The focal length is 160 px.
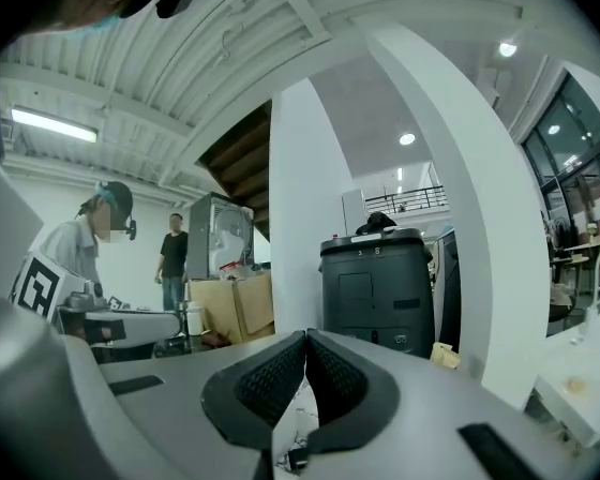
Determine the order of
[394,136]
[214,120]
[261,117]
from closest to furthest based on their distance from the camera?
[214,120] < [261,117] < [394,136]

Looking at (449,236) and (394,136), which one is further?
(394,136)

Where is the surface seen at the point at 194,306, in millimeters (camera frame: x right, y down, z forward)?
(-583, 360, 764)

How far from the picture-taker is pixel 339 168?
90.81 inches

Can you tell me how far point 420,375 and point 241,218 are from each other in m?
1.825

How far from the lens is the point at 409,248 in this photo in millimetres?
626

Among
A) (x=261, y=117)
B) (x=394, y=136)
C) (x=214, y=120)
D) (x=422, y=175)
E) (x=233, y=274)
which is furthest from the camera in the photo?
(x=422, y=175)

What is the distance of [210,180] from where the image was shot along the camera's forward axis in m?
2.163

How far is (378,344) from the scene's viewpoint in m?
0.594

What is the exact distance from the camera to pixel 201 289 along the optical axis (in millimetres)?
825

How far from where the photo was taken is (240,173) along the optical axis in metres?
2.102

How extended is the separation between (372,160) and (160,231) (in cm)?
627.8

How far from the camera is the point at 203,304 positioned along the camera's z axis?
826 millimetres

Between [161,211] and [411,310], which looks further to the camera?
[161,211]

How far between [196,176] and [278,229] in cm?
202.9

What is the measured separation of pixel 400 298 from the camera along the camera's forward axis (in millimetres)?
598

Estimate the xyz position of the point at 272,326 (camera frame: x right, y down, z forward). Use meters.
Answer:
(-0.157, 0.482, 0.834)

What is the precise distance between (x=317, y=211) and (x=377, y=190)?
557.7 centimetres

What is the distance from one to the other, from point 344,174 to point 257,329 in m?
2.608

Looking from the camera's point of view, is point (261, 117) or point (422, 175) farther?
point (422, 175)

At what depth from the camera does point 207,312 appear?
80.5 cm

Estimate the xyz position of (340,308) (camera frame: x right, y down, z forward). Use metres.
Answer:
(0.191, 0.326, 0.722)

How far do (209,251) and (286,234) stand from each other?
34.40 inches
